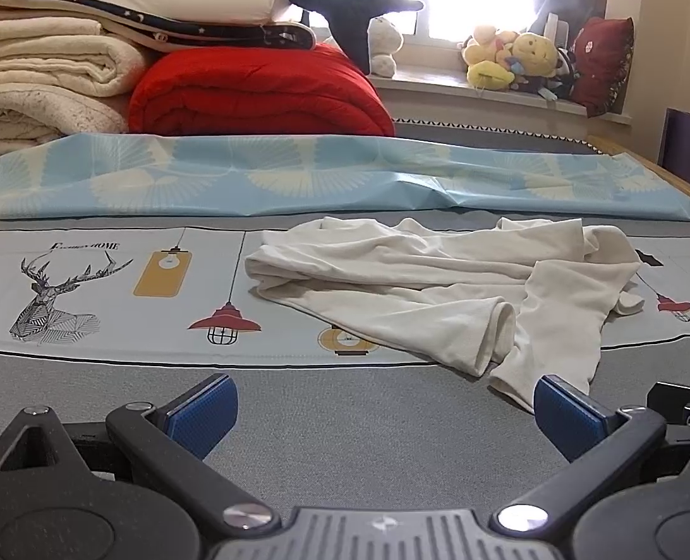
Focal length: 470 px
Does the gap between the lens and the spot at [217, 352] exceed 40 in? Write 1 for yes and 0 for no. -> 0
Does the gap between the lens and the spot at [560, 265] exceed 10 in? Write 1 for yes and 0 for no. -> 1
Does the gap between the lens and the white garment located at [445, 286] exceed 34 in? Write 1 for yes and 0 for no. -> 0
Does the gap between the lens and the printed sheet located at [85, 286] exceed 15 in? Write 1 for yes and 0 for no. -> 1
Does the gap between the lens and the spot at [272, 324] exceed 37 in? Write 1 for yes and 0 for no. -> 0
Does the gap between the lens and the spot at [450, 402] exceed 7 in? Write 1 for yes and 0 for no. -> 1
